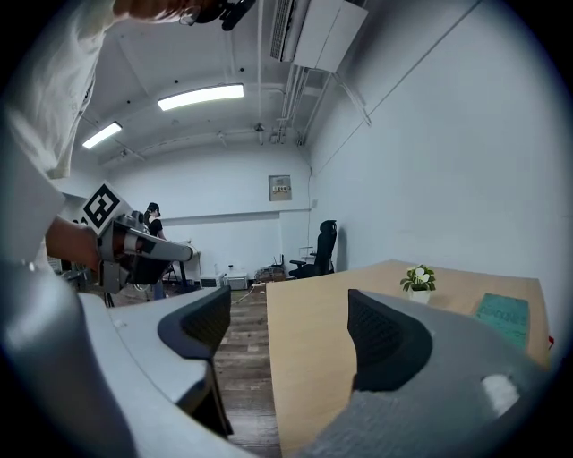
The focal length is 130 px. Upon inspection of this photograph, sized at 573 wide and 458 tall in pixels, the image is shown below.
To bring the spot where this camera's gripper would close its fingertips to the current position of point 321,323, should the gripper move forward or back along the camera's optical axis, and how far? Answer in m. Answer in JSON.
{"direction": "forward", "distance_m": 0.263}

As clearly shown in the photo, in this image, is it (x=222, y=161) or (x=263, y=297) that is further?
(x=222, y=161)

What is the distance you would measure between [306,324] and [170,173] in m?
3.425

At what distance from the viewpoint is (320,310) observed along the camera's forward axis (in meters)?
0.441

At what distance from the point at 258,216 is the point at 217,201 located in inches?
33.16

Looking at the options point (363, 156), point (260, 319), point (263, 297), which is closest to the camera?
point (363, 156)

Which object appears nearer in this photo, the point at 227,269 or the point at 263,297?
the point at 263,297

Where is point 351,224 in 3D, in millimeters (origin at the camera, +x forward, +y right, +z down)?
(1564, 798, -13)

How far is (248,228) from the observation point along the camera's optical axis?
8.352ft

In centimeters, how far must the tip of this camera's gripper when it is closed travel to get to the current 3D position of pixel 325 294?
55.3

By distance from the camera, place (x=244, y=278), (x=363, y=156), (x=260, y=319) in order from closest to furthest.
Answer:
(x=363, y=156) → (x=260, y=319) → (x=244, y=278)

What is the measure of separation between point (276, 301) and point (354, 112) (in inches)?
74.43

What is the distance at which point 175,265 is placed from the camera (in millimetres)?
2308

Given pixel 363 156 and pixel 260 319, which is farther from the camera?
pixel 260 319

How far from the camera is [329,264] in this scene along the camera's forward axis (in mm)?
1709

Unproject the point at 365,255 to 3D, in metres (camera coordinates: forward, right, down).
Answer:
(1.325, 0.859, 0.317)

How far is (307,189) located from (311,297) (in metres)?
2.388

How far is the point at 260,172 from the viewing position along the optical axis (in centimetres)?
254.4

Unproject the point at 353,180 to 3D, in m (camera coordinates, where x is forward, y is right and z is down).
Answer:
(1.434, 0.776, -0.532)

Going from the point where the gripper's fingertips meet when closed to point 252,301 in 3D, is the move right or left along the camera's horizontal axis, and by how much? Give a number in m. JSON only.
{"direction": "left", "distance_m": 0.503}

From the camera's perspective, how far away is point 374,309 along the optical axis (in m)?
0.055

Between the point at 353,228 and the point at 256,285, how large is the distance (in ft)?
5.824

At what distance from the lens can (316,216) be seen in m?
2.590

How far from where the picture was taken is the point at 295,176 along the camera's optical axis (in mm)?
2643

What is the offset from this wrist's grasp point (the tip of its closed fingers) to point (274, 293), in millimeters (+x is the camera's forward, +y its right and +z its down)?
(515, -50, 279)

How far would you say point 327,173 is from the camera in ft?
6.681

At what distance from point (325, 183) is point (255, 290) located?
217.2cm
